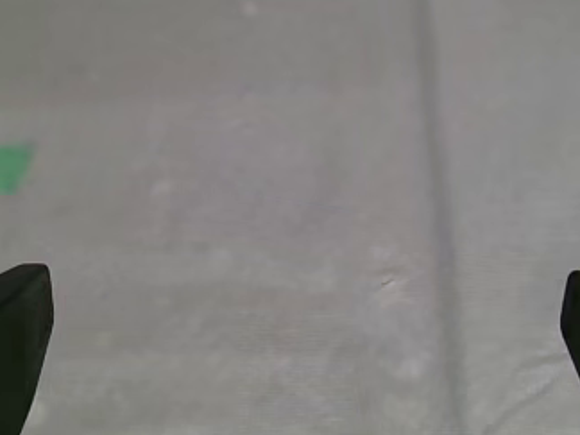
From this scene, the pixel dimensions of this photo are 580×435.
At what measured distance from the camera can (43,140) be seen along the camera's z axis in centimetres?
27.2

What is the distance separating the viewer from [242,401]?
275mm

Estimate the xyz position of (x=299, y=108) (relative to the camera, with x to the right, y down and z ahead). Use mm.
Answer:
(4, -45, 283)

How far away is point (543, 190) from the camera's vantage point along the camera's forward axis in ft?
0.957

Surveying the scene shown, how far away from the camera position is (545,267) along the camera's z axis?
0.290 meters

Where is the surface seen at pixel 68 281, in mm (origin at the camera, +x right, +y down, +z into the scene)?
(-87, 25, 270)

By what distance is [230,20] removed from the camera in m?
0.281

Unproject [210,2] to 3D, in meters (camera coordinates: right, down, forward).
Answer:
(-0.033, -0.089, 0.281)

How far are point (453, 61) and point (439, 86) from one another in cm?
1.3

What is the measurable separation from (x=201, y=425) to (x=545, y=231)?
6.25 inches

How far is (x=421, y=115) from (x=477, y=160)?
1.15 inches

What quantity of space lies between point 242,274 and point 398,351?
6.9 centimetres

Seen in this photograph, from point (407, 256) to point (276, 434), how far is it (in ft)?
0.284

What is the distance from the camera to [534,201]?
0.291m

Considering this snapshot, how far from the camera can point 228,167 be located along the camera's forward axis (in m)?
0.279

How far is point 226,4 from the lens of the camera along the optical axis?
0.923ft

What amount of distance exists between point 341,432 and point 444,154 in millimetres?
118

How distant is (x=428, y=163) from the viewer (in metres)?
0.287
